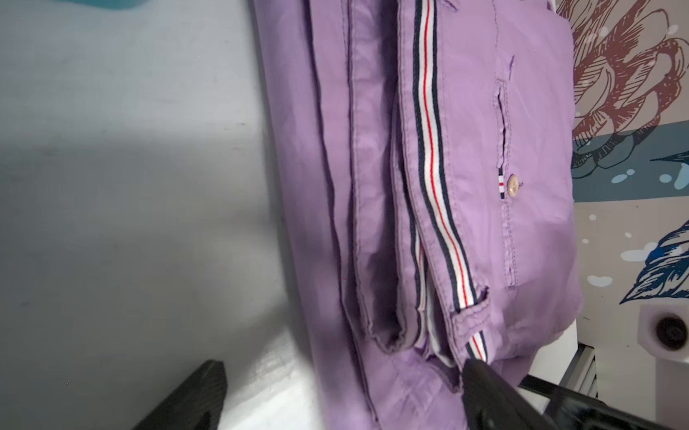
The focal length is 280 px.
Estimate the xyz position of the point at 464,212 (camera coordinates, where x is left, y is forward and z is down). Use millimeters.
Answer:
(-64, 147, -1)

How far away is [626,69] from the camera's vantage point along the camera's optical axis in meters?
0.356

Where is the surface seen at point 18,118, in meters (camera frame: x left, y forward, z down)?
(0.082, 0.070, -0.023)

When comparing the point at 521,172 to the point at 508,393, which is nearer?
the point at 508,393

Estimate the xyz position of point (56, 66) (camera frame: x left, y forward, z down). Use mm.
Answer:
(77, 74, -37)

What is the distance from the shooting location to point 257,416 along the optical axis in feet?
0.349

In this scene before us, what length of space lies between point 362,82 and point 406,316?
0.093m

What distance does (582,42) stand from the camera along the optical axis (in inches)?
15.13

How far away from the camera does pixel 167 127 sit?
89 millimetres

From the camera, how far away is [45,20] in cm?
7.2

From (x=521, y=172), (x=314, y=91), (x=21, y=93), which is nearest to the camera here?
(x=21, y=93)

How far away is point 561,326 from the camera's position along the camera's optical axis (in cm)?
24.8

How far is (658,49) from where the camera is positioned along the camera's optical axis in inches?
13.09

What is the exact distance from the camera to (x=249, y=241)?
105 millimetres

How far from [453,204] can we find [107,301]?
0.136m

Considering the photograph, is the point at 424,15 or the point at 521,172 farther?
the point at 521,172

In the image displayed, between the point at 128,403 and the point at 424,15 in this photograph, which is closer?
the point at 128,403

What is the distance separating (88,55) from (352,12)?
0.300ft

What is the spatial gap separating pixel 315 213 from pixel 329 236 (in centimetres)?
1.1

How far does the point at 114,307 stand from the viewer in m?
0.081

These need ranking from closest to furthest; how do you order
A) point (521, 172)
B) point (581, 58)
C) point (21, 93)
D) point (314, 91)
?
point (21, 93) → point (314, 91) → point (521, 172) → point (581, 58)

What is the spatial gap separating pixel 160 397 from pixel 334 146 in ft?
0.326
